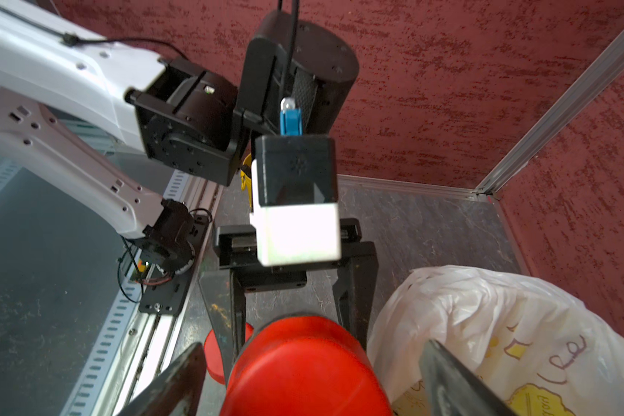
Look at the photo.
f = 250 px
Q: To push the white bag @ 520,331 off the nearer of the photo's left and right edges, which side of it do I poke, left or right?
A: Left.
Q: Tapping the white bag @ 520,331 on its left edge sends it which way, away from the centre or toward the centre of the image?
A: Away from the centre.
